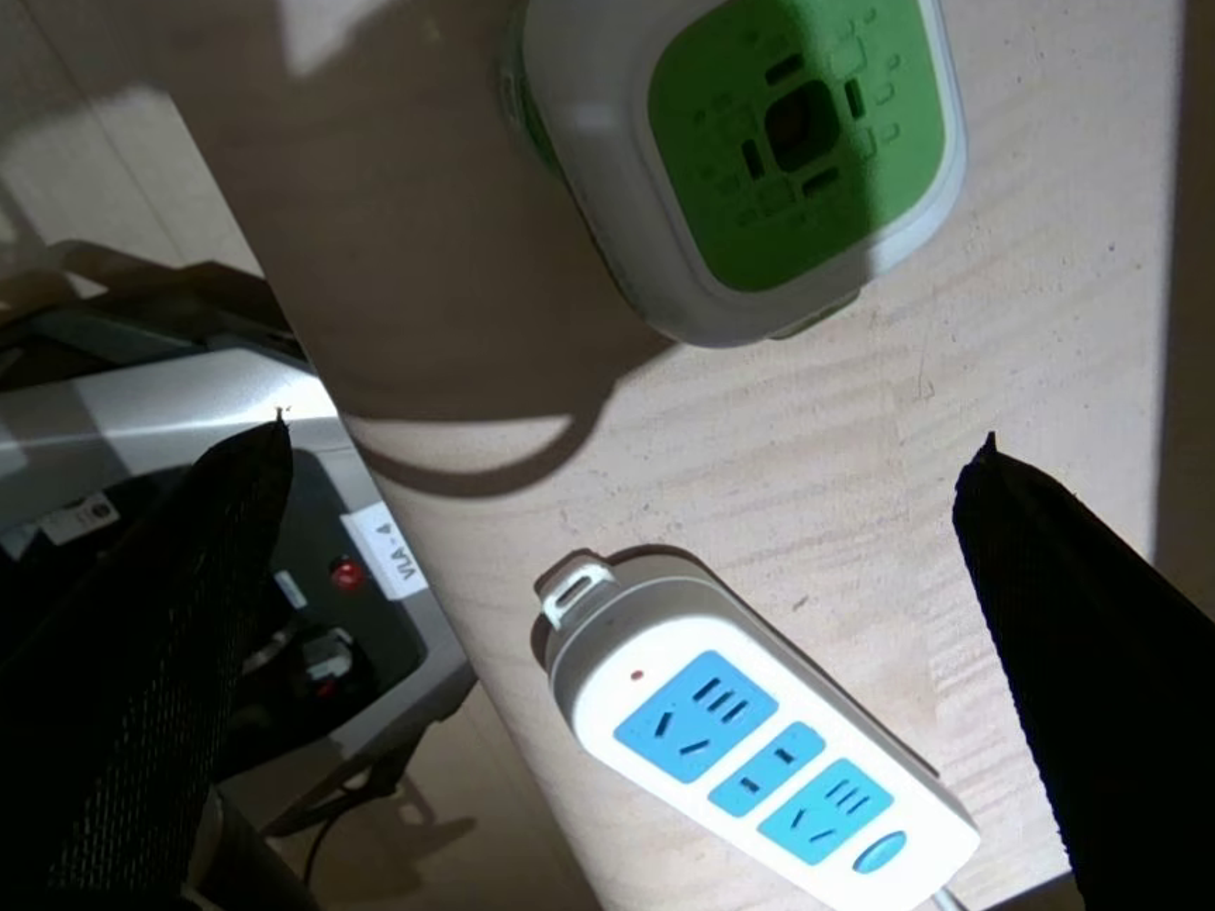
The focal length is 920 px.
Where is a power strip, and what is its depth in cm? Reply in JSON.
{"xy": [699, 704], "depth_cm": 23.1}
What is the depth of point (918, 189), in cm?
11.9
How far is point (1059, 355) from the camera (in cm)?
24.2
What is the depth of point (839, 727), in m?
0.250
